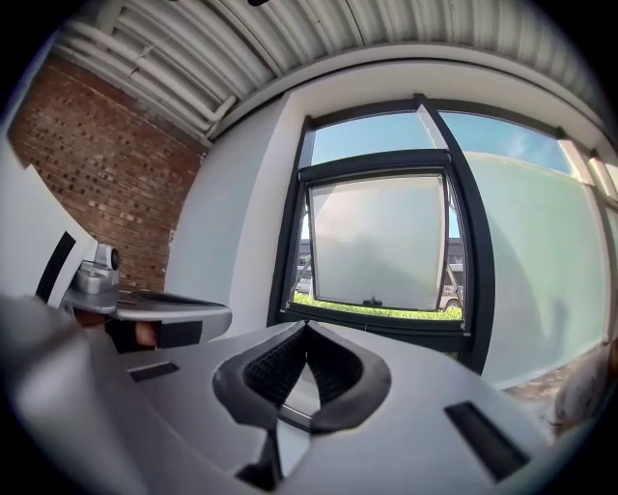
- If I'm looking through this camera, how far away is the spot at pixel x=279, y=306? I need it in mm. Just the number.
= 697
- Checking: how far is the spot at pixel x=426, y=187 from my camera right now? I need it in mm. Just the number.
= 631
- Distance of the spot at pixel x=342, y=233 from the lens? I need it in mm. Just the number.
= 889
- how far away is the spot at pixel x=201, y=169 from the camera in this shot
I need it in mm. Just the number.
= 1158
